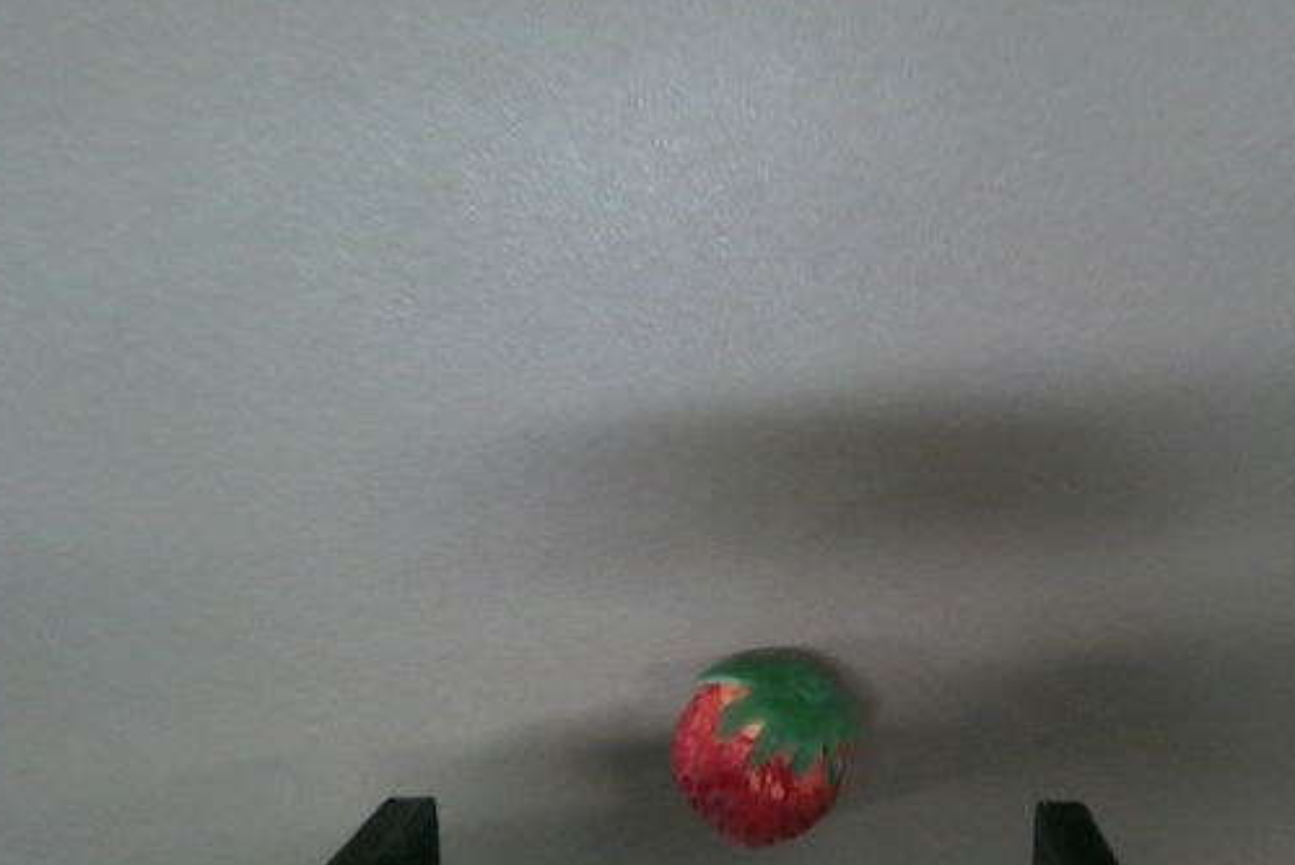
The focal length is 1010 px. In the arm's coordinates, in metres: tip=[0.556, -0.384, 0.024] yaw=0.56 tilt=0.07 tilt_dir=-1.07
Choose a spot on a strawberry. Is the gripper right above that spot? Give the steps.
Strawberry: pixel (761, 741)
Where the gripper would land: (742, 800)
Error right in the image ≈ 0.004 m
Error up in the image ≈ 0.010 m
Image right, in the arm's axes = (cos(yaw), sin(yaw)) = (cos(0.56), sin(0.56)) = (0.847, 0.531)
Image up, in the arm's axes = (-sin(yaw), cos(yaw)) = (-0.531, 0.847)
Move = error right × image right + error up × image up = 0.004 × (0.847, 0.531) + 0.010 × (-0.531, 0.847) = (-0.002, 0.011) m
Goal = tip + move = (0.556, -0.384) + (-0.002, 0.011) = (0.554, -0.373) m
Length of the move = √((-0.002)² + 0.011²) = 0.011 m
Lined up (within 0.02 m)? 0.011 < 0.02, so yes
